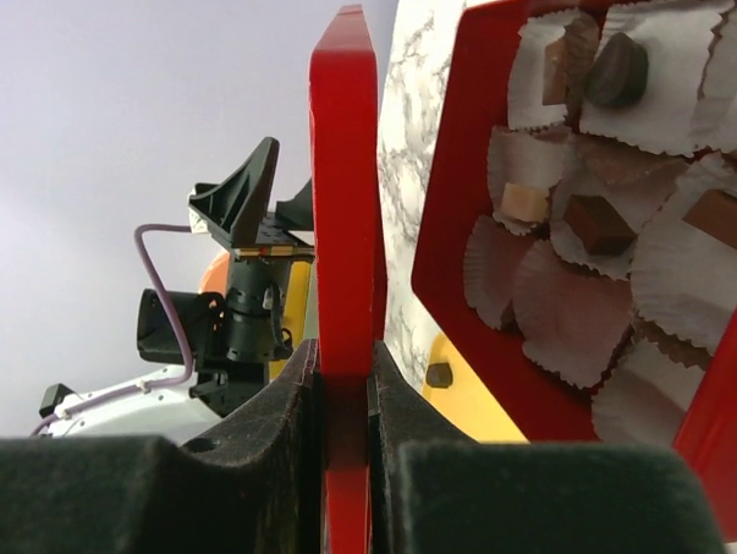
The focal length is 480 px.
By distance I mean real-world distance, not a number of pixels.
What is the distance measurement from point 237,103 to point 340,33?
692 mm

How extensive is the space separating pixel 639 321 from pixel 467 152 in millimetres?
179

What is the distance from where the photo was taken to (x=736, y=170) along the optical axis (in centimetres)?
17.3

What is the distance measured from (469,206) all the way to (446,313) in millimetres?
86

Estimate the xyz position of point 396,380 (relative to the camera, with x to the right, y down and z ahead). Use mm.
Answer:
(6, 22, 103)

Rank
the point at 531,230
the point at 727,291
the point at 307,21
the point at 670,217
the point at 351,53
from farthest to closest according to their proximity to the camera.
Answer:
the point at 307,21 > the point at 531,230 > the point at 670,217 > the point at 727,291 > the point at 351,53

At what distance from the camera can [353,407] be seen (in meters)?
0.111

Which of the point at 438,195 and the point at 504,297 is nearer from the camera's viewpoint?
the point at 504,297

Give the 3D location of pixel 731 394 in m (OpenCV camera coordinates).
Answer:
(0.102, 0.033, 0.133)

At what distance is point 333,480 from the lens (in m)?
0.118

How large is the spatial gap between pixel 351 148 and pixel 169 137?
0.741 meters

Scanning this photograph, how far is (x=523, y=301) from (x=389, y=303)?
35.1 centimetres

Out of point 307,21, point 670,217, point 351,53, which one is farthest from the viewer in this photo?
point 307,21

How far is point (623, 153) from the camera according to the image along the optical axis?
23.7 centimetres

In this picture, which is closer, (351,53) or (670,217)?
(351,53)

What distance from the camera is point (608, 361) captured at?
233mm

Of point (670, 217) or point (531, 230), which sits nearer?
point (670, 217)

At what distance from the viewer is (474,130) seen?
0.341 metres

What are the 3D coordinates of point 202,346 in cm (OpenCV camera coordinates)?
(-15.0, 6.3, 43.1)

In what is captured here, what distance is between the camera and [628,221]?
0.782 ft

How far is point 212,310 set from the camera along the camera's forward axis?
434 mm

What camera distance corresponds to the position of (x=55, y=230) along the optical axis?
2.470 feet

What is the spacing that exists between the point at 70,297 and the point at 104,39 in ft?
1.359
